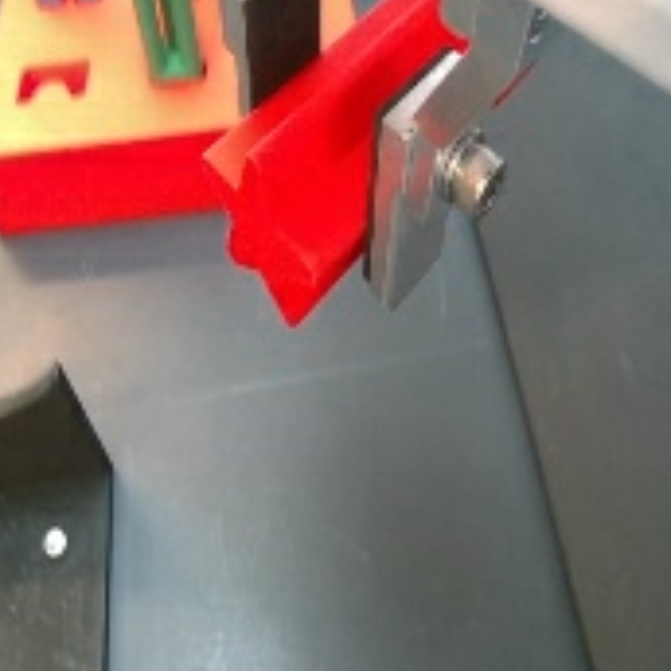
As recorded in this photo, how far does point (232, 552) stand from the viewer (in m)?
0.284

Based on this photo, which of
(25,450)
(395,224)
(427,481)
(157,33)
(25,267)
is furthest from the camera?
(25,267)

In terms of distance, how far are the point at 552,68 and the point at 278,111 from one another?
0.840ft

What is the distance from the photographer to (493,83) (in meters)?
0.103

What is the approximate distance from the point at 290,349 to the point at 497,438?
0.113 m

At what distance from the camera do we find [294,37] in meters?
0.135

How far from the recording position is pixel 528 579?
279 mm

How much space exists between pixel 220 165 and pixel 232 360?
20.5 cm

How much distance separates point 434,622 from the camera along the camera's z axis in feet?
0.887

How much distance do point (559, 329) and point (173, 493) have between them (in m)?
0.198

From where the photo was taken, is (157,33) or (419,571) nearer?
(419,571)

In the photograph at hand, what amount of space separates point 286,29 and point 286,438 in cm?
19.8

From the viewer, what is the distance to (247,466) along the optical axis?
0.992 feet

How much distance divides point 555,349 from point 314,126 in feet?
0.676

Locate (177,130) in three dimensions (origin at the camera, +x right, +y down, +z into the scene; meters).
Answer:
(-0.088, -0.085, 0.333)

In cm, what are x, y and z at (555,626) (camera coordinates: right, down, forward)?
(9.6, 9.5, 27.0)

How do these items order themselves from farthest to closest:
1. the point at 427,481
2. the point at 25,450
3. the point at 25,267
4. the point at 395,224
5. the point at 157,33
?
the point at 25,267 > the point at 157,33 > the point at 427,481 > the point at 25,450 > the point at 395,224

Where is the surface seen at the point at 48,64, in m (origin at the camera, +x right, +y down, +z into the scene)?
(-0.175, -0.124, 0.359)

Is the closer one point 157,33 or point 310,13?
point 310,13

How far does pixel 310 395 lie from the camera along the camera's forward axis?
318mm

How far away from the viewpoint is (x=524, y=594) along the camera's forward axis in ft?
0.904

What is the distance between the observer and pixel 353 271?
35.2cm

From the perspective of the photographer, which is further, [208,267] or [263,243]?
[208,267]
